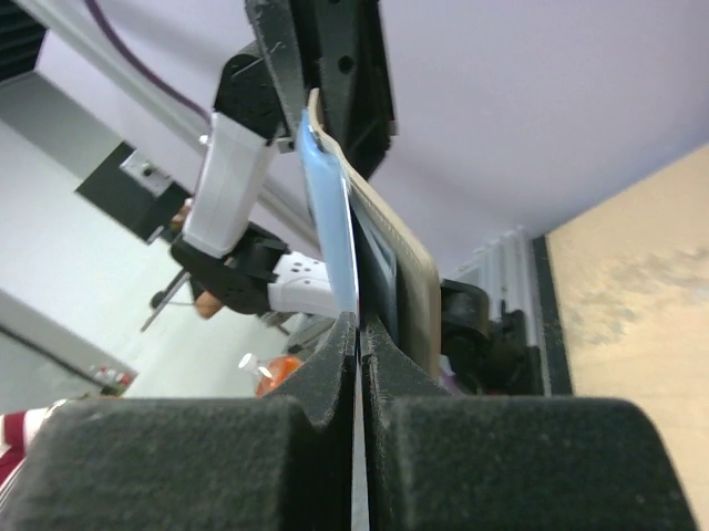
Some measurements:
**Question:** what depth is the spot at x=142, y=391 at
Give it in centimeters. Answer in JSON.
**Answer:** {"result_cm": 256.4}

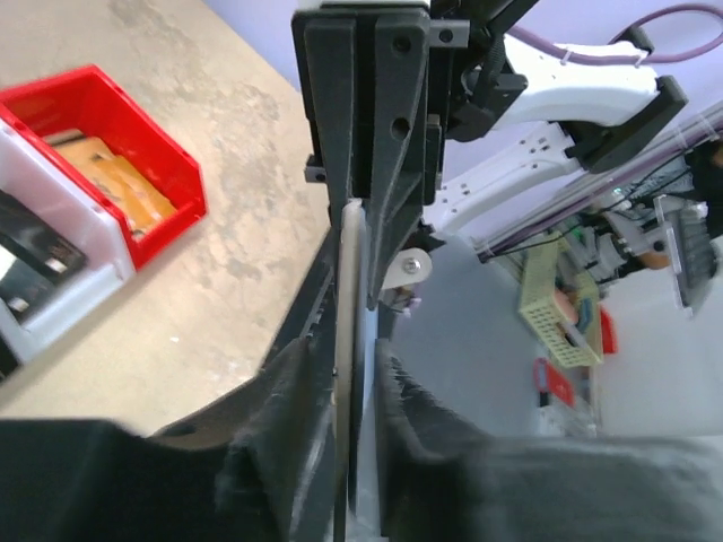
**Question:** what depth is the spot at x=260, y=285 at
Give it in centimeters. Answer in JSON.
**Answer:** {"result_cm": 56.1}

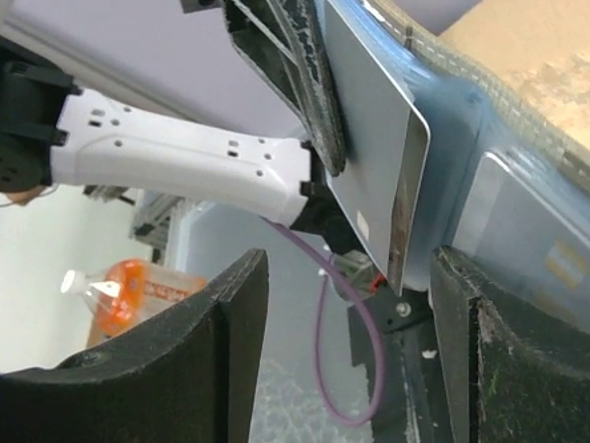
**Question:** what depth is the spot at x=141, y=210 at
Give it in centimeters. Answer in JSON.
**Answer:** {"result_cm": 138.1}

